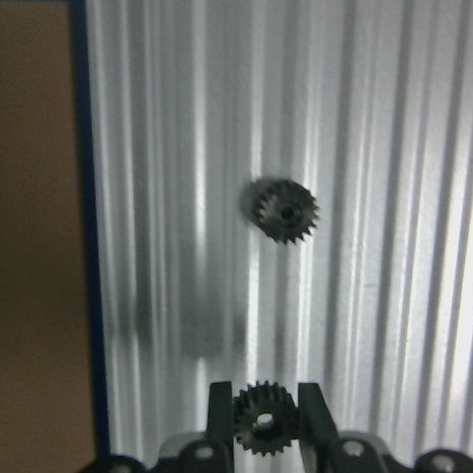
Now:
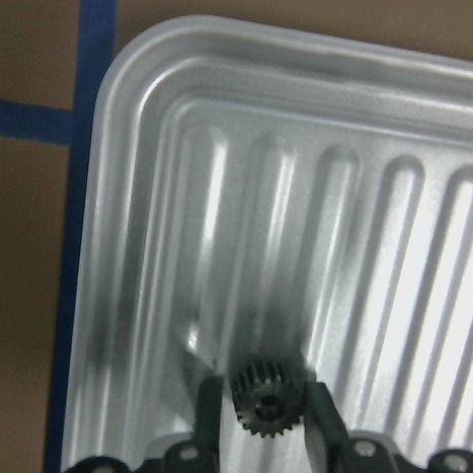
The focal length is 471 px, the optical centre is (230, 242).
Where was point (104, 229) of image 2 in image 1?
[113, 80]
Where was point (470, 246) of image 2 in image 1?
[436, 58]
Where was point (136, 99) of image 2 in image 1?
out of view
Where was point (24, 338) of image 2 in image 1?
[56, 191]
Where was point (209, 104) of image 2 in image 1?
out of view
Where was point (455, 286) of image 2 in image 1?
[428, 97]
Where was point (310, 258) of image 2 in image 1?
[296, 86]
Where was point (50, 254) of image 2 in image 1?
[69, 110]
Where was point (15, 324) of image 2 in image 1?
[47, 178]
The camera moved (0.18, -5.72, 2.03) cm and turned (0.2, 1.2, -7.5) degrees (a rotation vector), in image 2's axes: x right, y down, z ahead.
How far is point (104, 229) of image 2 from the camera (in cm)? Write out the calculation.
Match in image 1: (113, 80)
Lens distortion: small
Without the rotation = (113, 80) rotated by (-0.2, -1.2, 7.5) degrees = (125, 66)
Disparity in y = 66 - 229 = -163 px
Pixels from centre = 66 - 242 = -176 px
Depth = (focal length * move down - pixels from centre * move ahead) / disparity = (471 * (-5.72) - (-176) * 2.03) / (-163) = (-2694.12 - (-357.28)) / (-163) = -2336.84 / (-163) = 14.3 cm
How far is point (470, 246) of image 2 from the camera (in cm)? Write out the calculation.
Match in image 1: (436, 58)
Lens distortion: small
Without the rotation = (436, 58) rotated by (-0.2, -1.2, 7.5) degrees = (446, 89)
Disparity in y = 89 - 246 = -157 px
Pixels from centre = 89 - 242 = -153 px
Depth = (focal length * move down - pixels from centre * move ahead) / disparity = (471 * (-5.72) - (-153) * 2.03) / (-157) = (-2694.12 - (-310.59)) / (-157) = -2383.53 / (-157) = 15.2 cm
